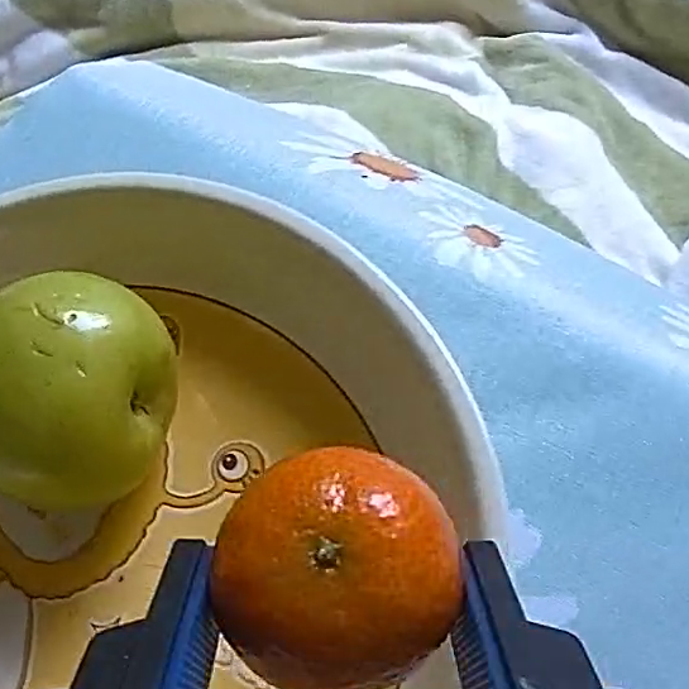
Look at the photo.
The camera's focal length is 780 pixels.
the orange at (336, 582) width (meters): 0.04
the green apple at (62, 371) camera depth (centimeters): 15
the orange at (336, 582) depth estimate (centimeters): 10
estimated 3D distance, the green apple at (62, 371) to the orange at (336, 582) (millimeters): 82
